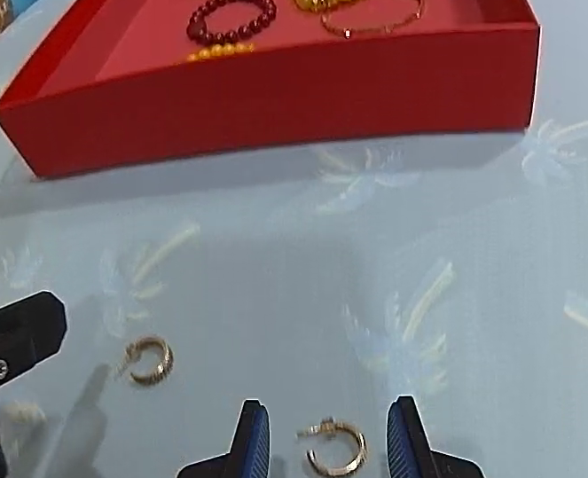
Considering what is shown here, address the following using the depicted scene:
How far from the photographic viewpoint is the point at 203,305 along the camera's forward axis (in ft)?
0.636

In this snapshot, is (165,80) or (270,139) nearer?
(165,80)

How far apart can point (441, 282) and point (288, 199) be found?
7.0cm

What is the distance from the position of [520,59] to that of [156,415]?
18.0cm

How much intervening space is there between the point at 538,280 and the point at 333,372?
7.5 cm

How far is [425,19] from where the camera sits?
0.925 ft

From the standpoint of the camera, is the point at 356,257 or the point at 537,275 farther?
the point at 356,257

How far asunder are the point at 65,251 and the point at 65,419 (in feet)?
0.266

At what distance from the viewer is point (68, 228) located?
23.7cm

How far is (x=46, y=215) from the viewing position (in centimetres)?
24.8

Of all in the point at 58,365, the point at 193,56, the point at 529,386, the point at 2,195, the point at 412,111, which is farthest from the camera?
the point at 193,56

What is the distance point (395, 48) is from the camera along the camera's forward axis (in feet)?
0.619

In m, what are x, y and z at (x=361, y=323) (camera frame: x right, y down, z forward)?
(0.022, 0.027, 0.176)

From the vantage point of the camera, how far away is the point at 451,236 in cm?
18.8

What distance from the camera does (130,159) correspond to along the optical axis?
0.814 ft

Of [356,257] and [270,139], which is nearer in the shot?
[356,257]

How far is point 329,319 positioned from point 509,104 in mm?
111

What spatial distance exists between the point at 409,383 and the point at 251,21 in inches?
9.22

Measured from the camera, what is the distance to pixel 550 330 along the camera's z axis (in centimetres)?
15.8

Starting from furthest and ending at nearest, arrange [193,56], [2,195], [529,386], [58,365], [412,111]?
[193,56], [2,195], [412,111], [58,365], [529,386]

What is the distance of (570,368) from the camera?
0.148 metres

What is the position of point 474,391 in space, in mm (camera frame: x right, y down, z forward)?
(54, 45, 152)

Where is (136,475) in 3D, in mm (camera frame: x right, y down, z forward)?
(-51, 74, 158)
